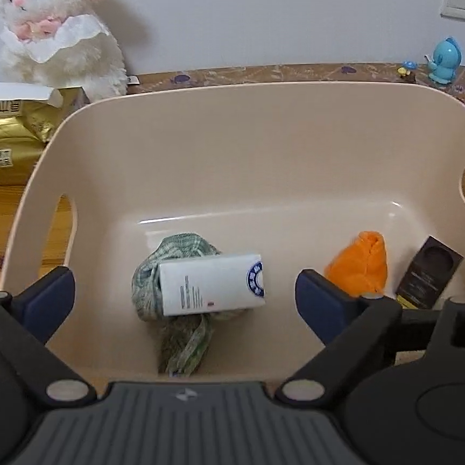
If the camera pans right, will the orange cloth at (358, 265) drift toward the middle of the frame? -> Yes
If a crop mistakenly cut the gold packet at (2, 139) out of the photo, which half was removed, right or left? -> Left
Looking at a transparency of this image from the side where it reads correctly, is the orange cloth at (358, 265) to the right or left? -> Right
